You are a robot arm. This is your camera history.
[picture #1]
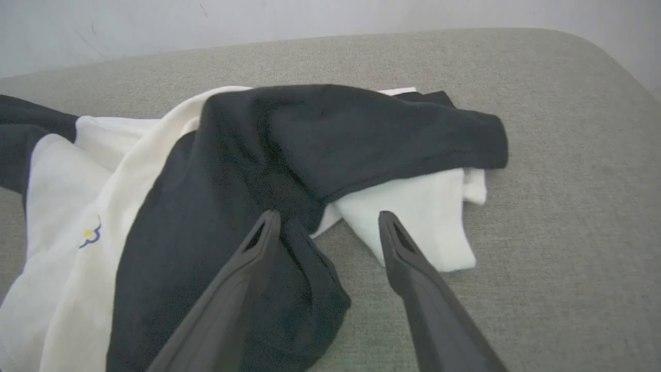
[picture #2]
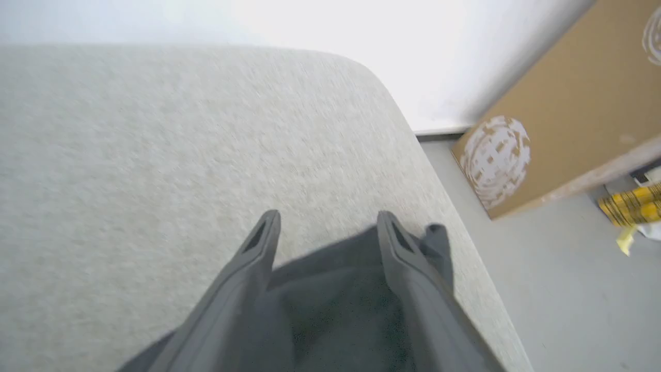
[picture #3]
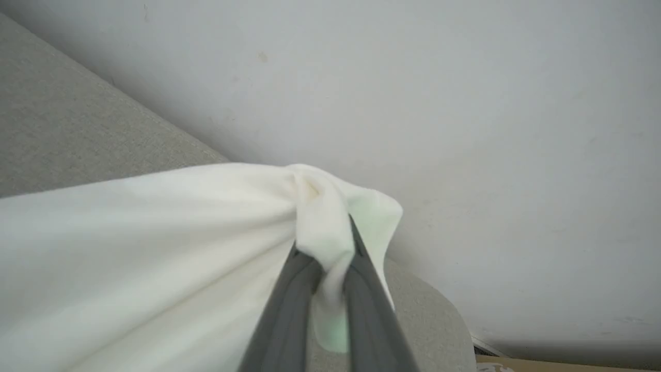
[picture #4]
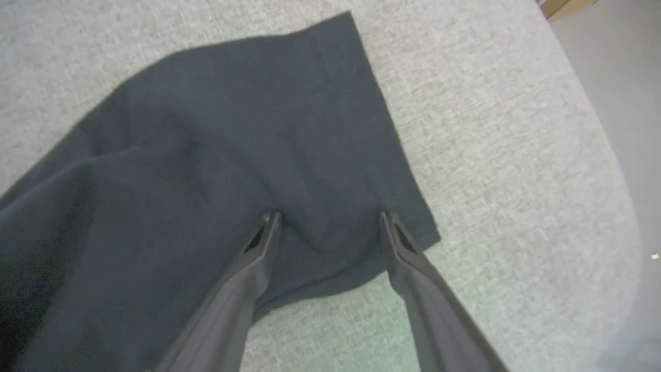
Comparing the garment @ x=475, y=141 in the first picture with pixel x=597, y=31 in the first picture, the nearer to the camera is the garment @ x=475, y=141 in the first picture.
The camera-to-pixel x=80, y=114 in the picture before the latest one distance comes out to 19.4 cm.
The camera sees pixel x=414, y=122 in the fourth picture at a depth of 12.2 cm.
